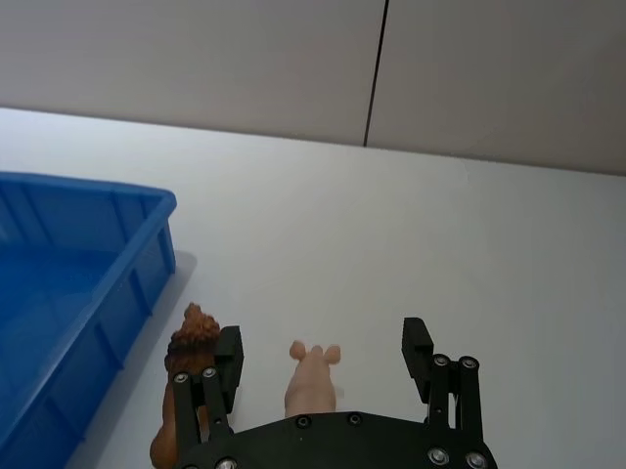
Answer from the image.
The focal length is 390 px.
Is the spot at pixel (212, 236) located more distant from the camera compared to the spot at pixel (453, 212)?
No
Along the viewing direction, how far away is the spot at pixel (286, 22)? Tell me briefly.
Approximately 18.5 inches.
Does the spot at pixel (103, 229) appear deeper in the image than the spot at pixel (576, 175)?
No
